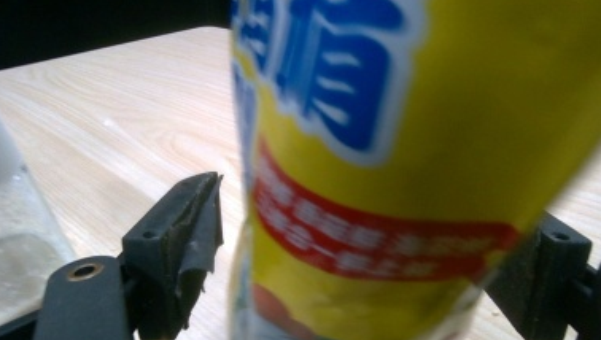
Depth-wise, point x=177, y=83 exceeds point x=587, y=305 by 375 millimeters.
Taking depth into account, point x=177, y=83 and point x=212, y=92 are 65 millimeters apart.
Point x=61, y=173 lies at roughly 281 millimeters from the camera.
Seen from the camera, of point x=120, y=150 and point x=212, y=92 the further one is point x=212, y=92.
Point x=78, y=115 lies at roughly 374 millimeters from the camera.
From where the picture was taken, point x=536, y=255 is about 68 millimeters away.
